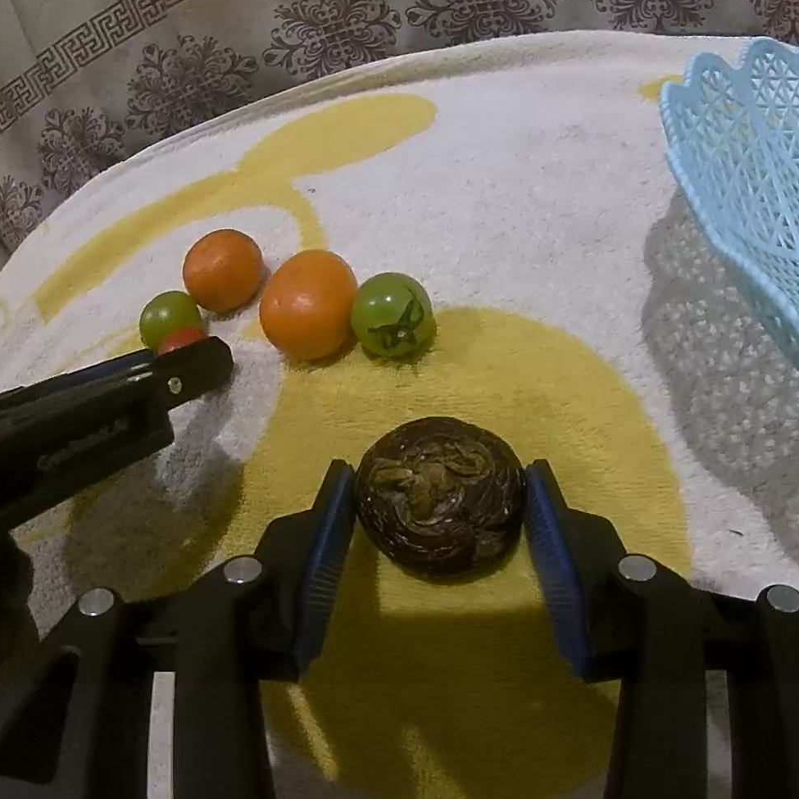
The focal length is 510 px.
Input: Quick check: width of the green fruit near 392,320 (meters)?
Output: A grasp on the green fruit near 392,320 requires a jaw opening of about 0.027 meters.
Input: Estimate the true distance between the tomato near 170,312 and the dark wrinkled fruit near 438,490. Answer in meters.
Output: The distance from the tomato near 170,312 to the dark wrinkled fruit near 438,490 is 0.151 meters.
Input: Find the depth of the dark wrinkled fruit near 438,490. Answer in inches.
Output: Seen from the camera, the dark wrinkled fruit near 438,490 lies at a depth of 4.2 inches.
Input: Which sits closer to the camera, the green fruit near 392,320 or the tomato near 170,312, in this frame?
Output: Depth-wise, of the green fruit near 392,320 and the tomato near 170,312, the nearer is the green fruit.
